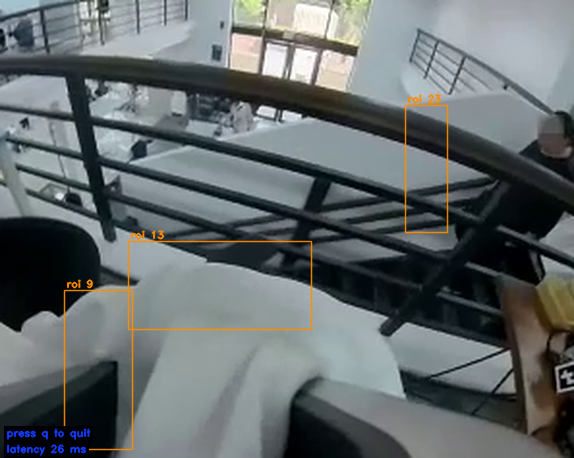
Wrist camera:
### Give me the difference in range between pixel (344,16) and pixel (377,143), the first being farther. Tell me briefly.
It's 392 centimetres deeper.

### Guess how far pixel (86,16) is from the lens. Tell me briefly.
The camera is 374 centimetres from pixel (86,16).

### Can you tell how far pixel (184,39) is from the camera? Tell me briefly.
Its depth is about 627 centimetres.

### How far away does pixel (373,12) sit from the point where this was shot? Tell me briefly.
It's roughly 599 centimetres from the lens.

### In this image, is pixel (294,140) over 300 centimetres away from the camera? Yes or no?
no

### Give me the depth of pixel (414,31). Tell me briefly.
Roughly 614 centimetres.

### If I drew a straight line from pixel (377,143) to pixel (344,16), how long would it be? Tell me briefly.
Looks like 585 centimetres.

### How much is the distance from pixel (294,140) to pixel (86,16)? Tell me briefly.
Looks like 500 centimetres.

